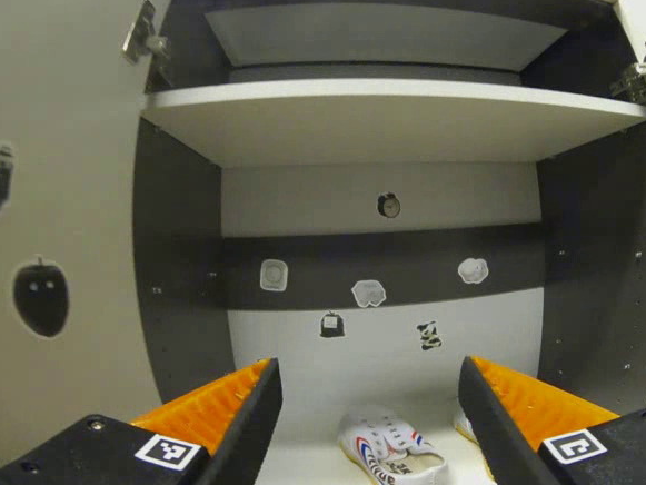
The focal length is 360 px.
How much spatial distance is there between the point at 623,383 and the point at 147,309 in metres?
0.523

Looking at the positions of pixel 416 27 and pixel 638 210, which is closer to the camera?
pixel 638 210

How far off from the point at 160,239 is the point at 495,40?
1.635 feet

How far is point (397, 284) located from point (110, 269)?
388mm

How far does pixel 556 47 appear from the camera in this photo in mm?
358

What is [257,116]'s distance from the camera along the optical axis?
0.927ft

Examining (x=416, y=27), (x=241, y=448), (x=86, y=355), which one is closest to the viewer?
(x=241, y=448)

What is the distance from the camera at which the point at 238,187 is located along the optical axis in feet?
1.616

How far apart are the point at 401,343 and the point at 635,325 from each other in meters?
0.328

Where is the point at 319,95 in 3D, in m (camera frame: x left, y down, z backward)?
(0.005, -0.122, -0.241)

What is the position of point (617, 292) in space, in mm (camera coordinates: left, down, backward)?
(-352, 82, -320)

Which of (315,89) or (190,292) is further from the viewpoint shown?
(190,292)

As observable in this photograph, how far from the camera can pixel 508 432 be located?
83 millimetres

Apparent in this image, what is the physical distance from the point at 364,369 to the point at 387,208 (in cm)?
27.7

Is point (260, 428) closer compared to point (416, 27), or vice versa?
point (260, 428)

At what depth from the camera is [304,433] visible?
1.541 ft

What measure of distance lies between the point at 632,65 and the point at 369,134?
0.326m

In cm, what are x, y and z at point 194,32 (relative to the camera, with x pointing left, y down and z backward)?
(15.1, -25.1, -30.7)

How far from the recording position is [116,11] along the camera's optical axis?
0.153 m

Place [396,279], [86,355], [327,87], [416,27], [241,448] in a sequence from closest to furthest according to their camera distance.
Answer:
1. [241,448]
2. [86,355]
3. [327,87]
4. [416,27]
5. [396,279]

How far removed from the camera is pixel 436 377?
50.5 centimetres

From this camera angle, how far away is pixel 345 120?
0.988 feet

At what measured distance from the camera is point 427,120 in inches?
11.82
